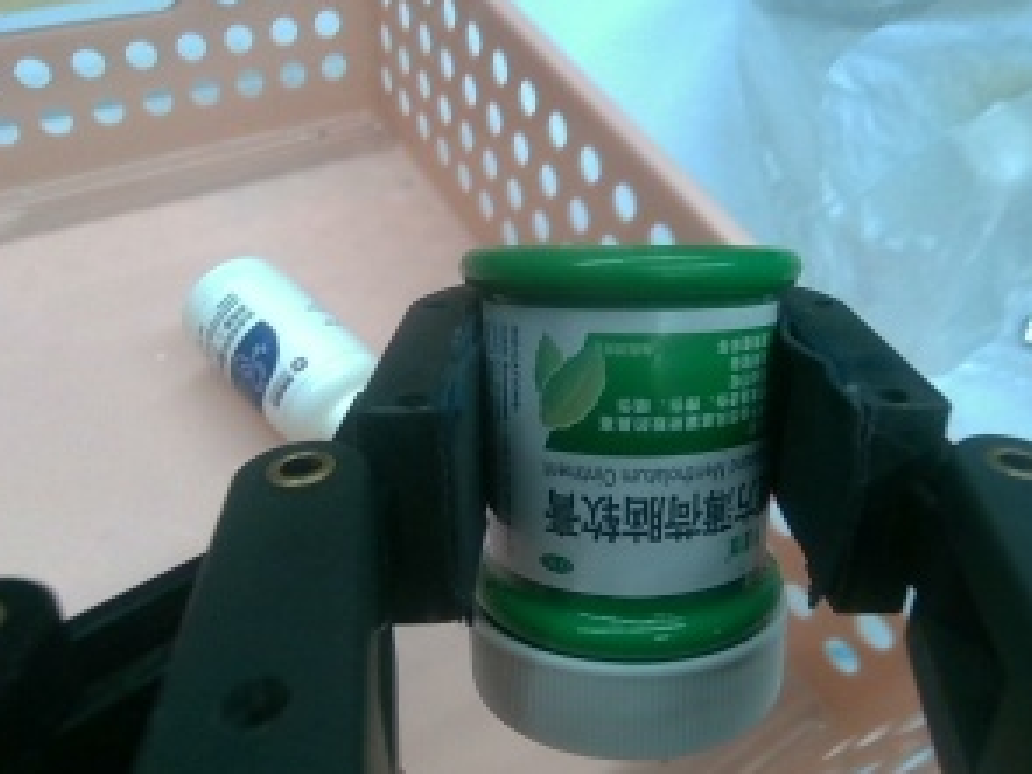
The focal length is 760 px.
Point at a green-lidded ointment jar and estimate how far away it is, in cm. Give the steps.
Position in the image: (627, 628)
Edge pixels: (629, 246), (629, 758)
Size in the image = 758 − 246 = 512 px
True size ≈ 6.0 cm
Distance from the camera = focal length × true size / size in the image = 760 × 6.0 / 512 = 8.9 cm
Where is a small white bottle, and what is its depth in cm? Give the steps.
Position in the image: (288, 355)
Edge pixels: (236, 387), (317, 305)
Size in the image = √((317 − 236)² + (387 − 305)²) = 115 px
True size ≈ 2.9 cm
Distance from the camera = focal length × true size / size in the image = 760 × 2.9 / 115 = 19.2 cm
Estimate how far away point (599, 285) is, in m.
0.086
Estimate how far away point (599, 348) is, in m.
0.088
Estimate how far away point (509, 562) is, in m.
0.099
